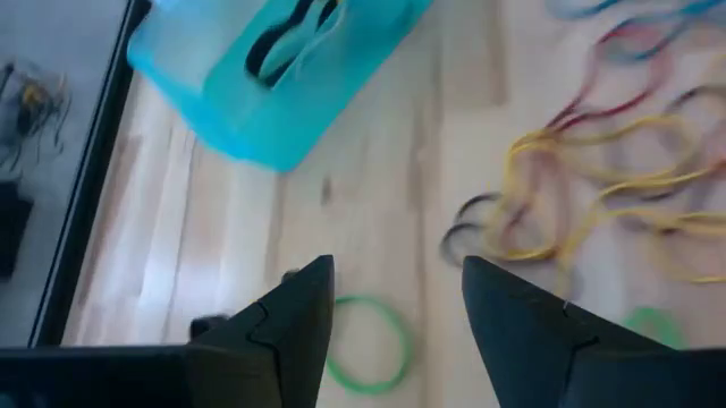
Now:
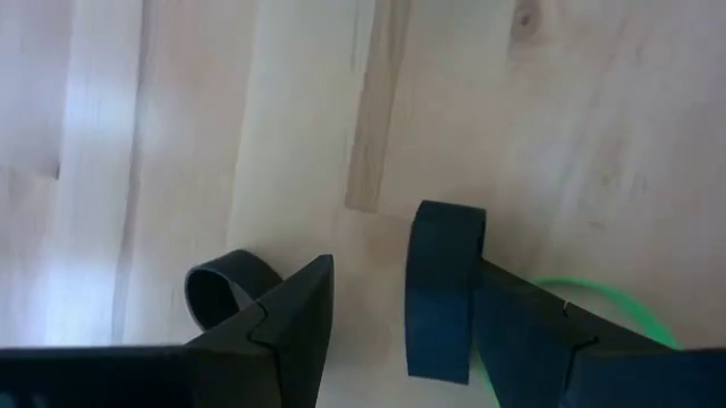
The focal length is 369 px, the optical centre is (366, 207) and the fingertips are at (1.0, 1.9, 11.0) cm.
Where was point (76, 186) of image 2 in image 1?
[147, 299]
